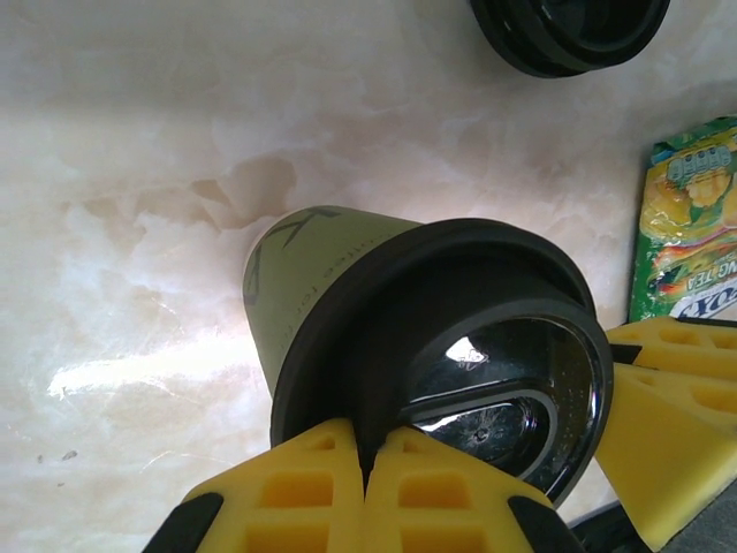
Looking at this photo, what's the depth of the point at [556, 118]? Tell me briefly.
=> Maybe 0.220 meters.
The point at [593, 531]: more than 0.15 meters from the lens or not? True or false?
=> true
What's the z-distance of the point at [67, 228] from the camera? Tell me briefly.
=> It's 0.153 meters away.
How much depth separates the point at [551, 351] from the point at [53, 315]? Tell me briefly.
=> 0.064 meters farther.
